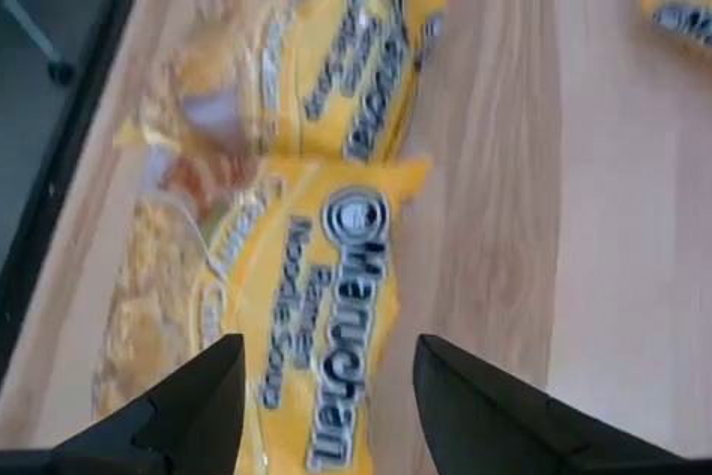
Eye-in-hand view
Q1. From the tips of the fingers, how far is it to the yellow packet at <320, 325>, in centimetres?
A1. Roughly 6.3cm

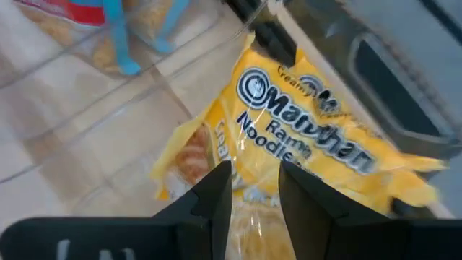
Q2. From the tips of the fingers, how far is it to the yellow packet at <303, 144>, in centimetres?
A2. Roughly 4.2cm

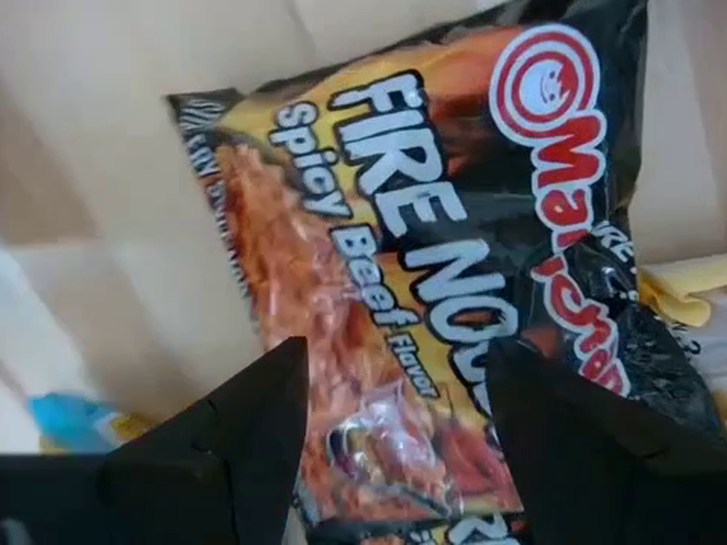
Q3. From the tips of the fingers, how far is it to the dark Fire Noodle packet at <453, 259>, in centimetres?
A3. Roughly 2.5cm

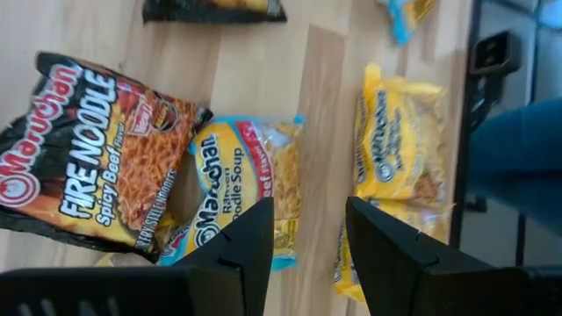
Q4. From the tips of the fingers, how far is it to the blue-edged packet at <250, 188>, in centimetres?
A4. Roughly 12.6cm

